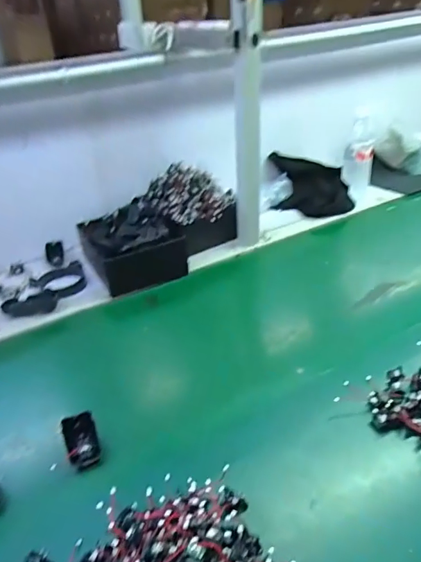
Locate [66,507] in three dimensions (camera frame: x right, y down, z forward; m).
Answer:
(-0.285, 0.448, 0.830)

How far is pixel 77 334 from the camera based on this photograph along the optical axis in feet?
2.806

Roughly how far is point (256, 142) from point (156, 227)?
0.272 meters

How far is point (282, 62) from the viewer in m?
1.459

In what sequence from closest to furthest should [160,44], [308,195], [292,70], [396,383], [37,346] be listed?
[396,383] < [37,346] < [160,44] < [308,195] < [292,70]

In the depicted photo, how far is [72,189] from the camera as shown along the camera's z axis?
3.969ft

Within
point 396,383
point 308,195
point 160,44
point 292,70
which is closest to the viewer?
point 396,383

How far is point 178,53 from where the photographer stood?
101.3 centimetres

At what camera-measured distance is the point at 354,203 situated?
118.0cm

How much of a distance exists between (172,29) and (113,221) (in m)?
0.434

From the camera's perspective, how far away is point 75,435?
0.576m

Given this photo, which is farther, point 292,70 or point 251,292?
point 292,70

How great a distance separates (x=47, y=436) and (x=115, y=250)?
403 mm

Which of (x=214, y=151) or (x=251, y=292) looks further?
(x=214, y=151)

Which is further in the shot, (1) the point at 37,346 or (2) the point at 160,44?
(2) the point at 160,44

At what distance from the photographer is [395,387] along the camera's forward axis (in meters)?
0.624

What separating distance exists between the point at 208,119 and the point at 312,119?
0.496 m

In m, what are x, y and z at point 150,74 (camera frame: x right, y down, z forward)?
(-0.146, -0.495, 1.094)

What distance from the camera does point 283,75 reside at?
1472mm

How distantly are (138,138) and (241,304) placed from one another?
1.873ft

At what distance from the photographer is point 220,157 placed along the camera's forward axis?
1300 mm

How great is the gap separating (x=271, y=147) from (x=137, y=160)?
1.614 ft

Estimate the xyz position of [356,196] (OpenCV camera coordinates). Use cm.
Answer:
(38.8, -22.1, 119.8)
